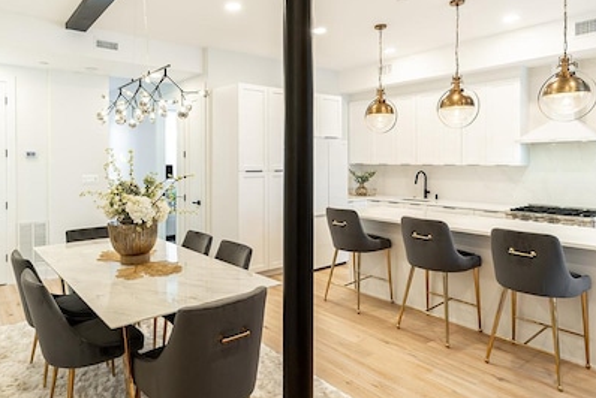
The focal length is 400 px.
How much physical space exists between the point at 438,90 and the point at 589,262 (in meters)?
3.46

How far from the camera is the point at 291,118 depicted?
1.13 m

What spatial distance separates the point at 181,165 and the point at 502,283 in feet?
13.8

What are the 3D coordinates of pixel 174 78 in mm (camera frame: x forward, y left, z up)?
(5516, 1798, 1745)

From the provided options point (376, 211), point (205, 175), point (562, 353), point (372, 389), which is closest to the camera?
point (372, 389)

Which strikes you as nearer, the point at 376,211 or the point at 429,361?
the point at 429,361

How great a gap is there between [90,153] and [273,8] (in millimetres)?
3010

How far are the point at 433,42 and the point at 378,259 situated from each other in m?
2.90

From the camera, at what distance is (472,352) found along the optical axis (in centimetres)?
342

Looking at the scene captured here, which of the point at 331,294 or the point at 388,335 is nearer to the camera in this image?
the point at 388,335

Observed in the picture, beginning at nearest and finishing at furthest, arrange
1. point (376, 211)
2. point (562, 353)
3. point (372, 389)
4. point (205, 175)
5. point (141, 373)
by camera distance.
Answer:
point (141, 373) < point (372, 389) < point (562, 353) < point (376, 211) < point (205, 175)

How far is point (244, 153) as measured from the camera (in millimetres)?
4873

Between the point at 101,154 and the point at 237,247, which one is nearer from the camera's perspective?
the point at 237,247

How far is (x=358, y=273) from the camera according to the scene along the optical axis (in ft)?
14.1

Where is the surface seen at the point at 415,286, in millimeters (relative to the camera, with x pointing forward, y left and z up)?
(4212, -1111, -837)

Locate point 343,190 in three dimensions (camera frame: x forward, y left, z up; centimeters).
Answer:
(595, -61, 14)

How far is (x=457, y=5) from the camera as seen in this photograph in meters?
3.94

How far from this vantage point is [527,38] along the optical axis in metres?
4.76

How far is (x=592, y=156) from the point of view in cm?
502

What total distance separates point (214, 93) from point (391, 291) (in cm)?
317

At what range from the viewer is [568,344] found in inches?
132

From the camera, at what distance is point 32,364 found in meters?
2.81

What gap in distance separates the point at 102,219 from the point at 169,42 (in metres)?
2.48
